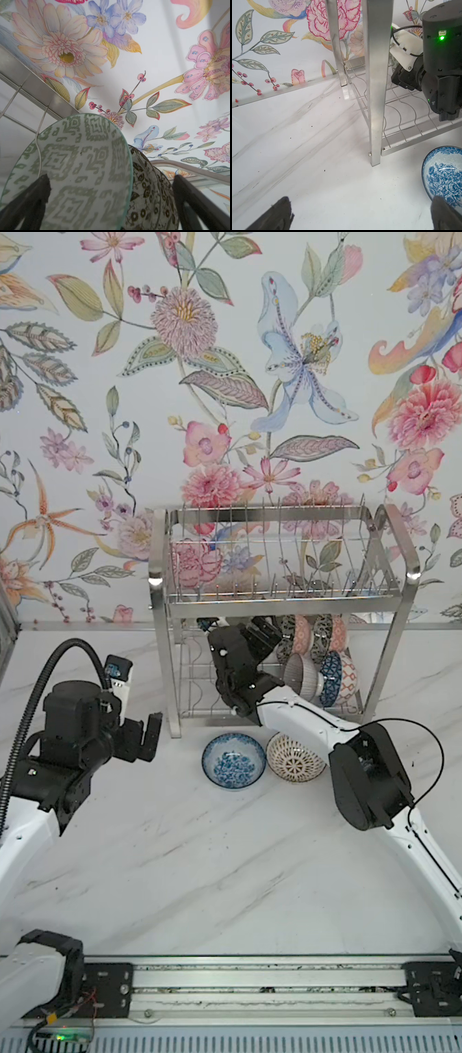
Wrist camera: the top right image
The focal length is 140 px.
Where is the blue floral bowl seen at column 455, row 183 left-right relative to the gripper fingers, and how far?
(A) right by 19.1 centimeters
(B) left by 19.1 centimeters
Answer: A
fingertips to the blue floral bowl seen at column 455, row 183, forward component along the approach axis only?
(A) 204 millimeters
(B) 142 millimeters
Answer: B
